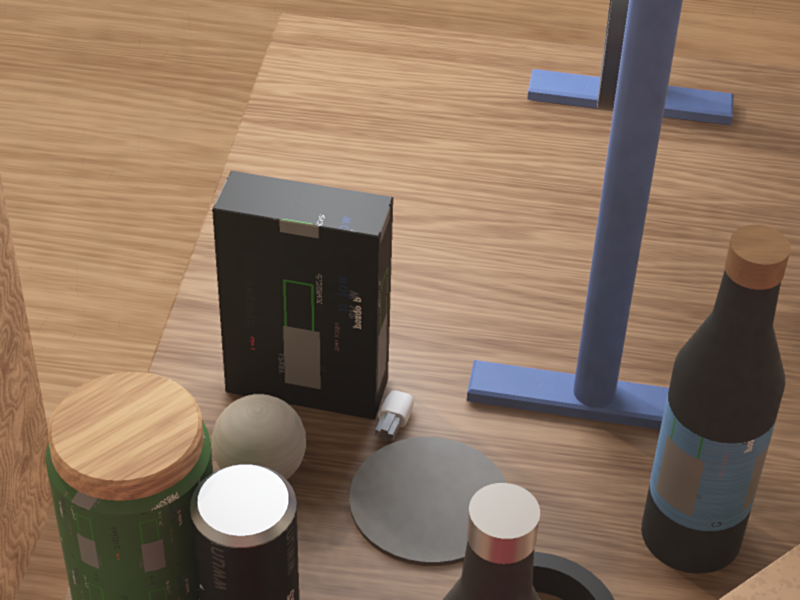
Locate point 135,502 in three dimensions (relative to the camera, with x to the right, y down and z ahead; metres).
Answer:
(-0.132, 0.101, 0.803)

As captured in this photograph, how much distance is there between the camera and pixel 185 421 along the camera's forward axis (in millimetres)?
821

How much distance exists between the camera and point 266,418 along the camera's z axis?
94.9cm

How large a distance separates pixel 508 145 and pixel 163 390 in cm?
47.7

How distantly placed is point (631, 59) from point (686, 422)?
19.6 cm

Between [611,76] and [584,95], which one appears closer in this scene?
[611,76]

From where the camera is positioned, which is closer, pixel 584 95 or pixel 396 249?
pixel 396 249

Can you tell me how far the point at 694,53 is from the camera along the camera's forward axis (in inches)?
100.05

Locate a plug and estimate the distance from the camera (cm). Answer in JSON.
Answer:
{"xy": [394, 414], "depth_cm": 101.2}

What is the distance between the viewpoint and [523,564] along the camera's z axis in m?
0.686

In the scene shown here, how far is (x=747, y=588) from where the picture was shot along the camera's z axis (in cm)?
81.7

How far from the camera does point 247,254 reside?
3.116ft

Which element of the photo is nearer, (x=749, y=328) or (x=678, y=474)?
(x=749, y=328)

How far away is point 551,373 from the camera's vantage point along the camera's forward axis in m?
1.042

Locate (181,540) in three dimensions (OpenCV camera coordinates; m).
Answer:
(-0.113, 0.124, 0.833)

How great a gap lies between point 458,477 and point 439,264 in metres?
0.198

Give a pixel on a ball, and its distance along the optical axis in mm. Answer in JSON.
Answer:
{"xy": [259, 435], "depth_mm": 944}

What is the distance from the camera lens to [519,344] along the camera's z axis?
1.077 meters

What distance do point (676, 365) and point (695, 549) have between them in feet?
0.410
